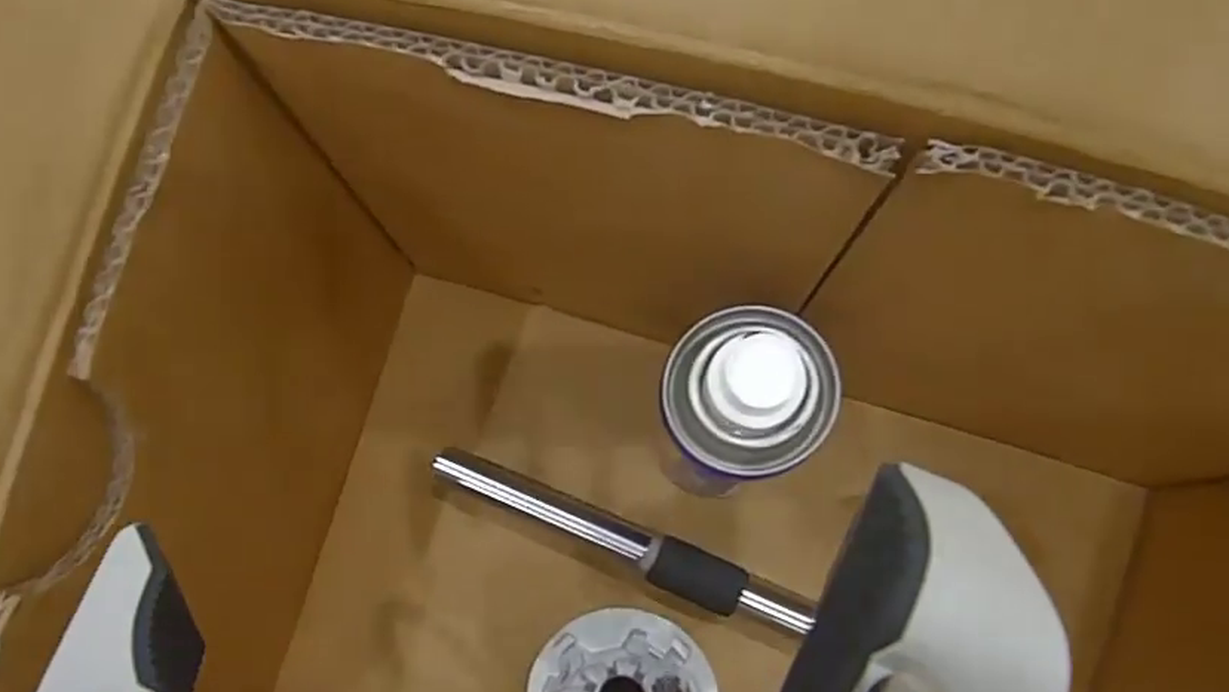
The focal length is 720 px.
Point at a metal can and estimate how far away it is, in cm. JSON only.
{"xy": [751, 383], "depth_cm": 16.5}
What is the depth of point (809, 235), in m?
0.159
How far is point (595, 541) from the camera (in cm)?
26.5
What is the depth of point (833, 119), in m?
0.127
